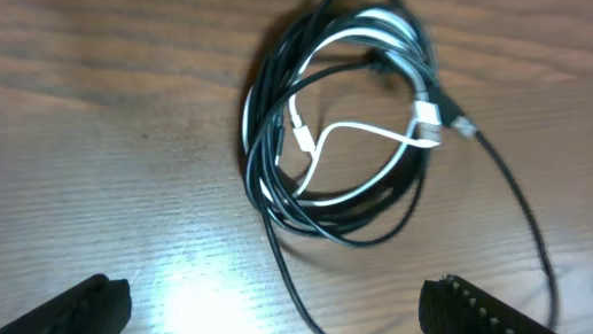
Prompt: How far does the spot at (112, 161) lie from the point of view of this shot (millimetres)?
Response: 203 mm.

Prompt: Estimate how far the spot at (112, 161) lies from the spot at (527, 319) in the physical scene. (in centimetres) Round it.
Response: 20 cm.

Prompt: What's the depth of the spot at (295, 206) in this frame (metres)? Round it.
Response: 0.23 m.

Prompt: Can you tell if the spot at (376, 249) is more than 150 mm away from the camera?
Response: Yes.

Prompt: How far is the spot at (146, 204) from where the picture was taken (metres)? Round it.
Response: 0.21 m.

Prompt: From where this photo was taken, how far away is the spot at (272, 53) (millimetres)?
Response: 214 mm.

